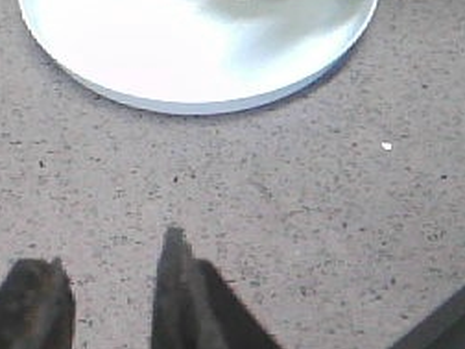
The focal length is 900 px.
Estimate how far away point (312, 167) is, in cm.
39.6
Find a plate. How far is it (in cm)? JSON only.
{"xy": [139, 28], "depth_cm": 45.5}
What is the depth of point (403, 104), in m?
0.417
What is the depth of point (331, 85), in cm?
42.7
